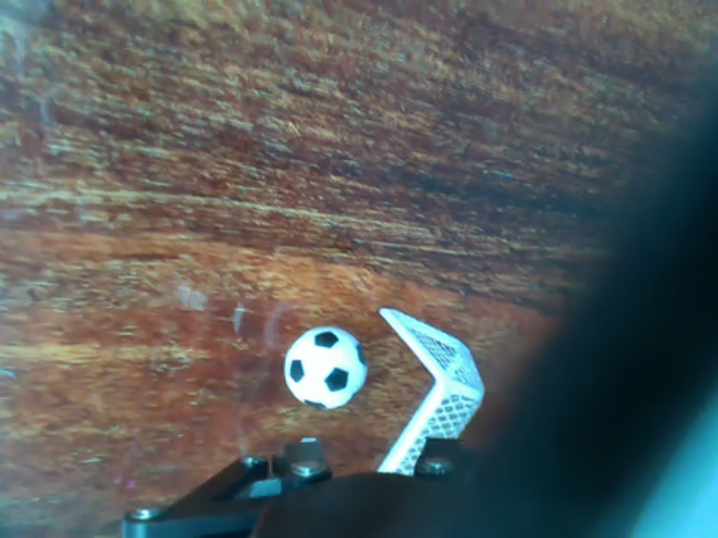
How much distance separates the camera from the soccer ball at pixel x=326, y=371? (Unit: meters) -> 0.282 m
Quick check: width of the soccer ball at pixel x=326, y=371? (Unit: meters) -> 0.035 m
